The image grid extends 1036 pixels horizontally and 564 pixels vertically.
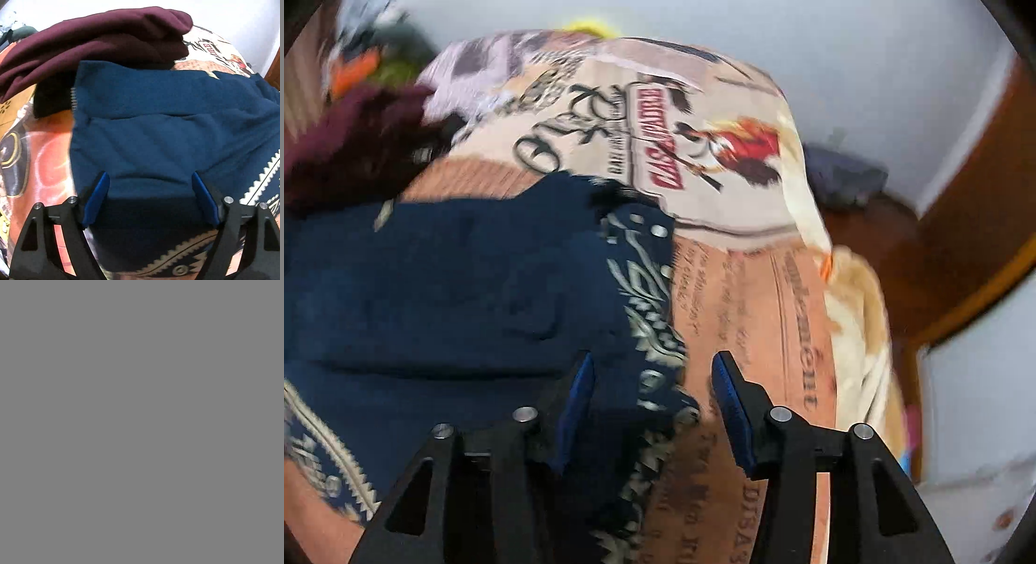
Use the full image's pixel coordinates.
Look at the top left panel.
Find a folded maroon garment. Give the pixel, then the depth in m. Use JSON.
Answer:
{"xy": [90, 43], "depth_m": 0.105}

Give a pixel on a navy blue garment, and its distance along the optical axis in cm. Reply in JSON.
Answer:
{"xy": [172, 125], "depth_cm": 13.8}

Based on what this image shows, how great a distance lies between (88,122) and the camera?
0.468ft

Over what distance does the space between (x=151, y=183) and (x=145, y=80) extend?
11.4cm

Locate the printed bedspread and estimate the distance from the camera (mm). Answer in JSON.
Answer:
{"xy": [44, 154], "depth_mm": 146}

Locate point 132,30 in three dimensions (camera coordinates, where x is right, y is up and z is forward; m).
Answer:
(-0.012, 0.119, 0.109)

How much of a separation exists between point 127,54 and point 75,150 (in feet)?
0.405

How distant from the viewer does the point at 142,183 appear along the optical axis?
119 mm

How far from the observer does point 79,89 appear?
0.129 m

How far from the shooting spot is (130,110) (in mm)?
143

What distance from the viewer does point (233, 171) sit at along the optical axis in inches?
4.80

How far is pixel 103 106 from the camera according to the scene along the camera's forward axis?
141mm

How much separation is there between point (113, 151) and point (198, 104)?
0.115m

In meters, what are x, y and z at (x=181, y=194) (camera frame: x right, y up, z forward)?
(0.038, -0.051, 0.114)

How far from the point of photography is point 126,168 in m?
0.124

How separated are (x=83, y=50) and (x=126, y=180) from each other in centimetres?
13.9

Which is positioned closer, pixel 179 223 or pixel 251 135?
pixel 179 223

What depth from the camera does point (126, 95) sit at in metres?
0.142
